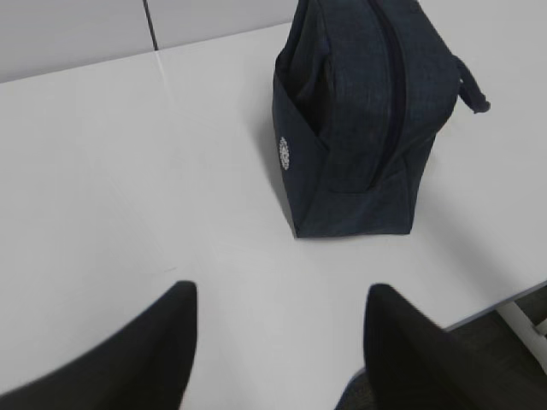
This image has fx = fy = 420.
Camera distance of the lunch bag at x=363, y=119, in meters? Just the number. 0.33
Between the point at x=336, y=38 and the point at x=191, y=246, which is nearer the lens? point at x=336, y=38
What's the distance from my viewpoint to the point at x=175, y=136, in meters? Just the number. 0.57
